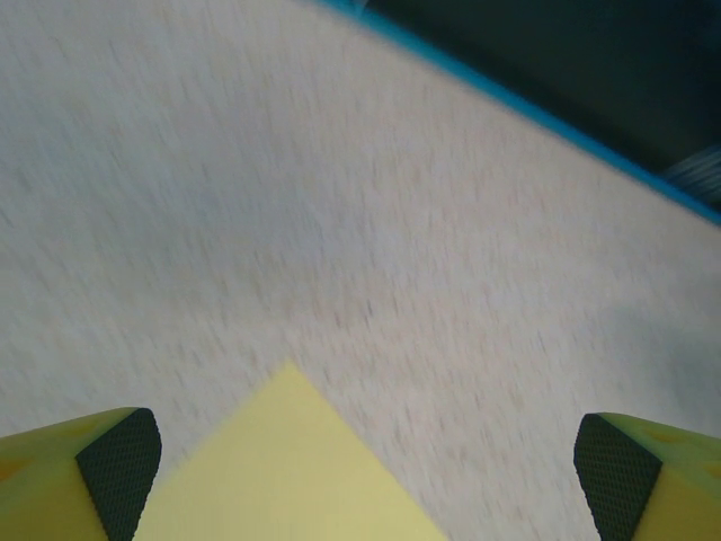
1. In this picture, how far from the camera is the point at column 516, row 338? In centimetres, please. No need to be exact.
Approximately 36 cm
2. I wonder if the point at column 658, row 211 is further away from the camera than the point at column 184, row 241. True or false?
True
3. how far away is the sheet near column 294, row 475 from the camera in this shot
In centimetres, please. No need to be exact.
Approximately 24 cm
4. the point at column 187, row 367 further than 60 cm from cam
True or false?
False
5. how about the point at column 552, row 512, is it farther than 17 cm from the camera
True or false?
True
